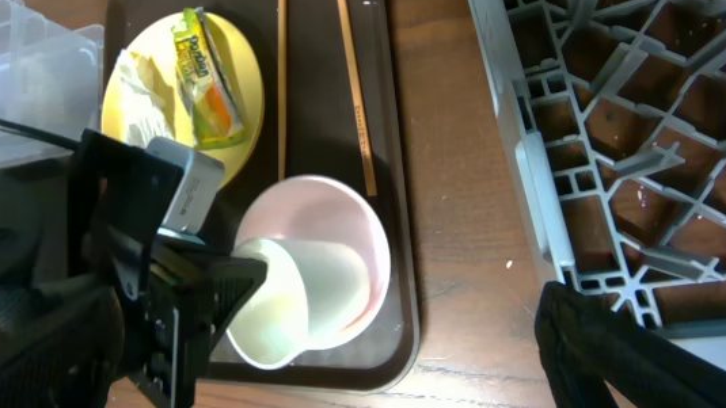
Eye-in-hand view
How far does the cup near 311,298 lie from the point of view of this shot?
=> 25.1 centimeters
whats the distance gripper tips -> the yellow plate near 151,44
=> 40.4 centimeters
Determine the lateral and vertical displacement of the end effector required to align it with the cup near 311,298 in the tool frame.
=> left 0.6 centimeters; down 10.4 centimeters
